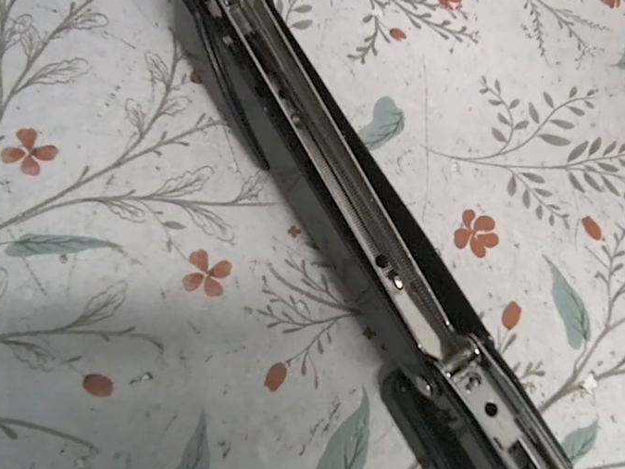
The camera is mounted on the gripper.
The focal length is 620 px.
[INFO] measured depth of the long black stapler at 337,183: 18 cm
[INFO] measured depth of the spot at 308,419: 19 cm
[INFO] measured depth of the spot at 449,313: 17 cm
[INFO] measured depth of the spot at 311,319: 20 cm
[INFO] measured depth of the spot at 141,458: 17 cm
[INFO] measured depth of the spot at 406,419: 19 cm
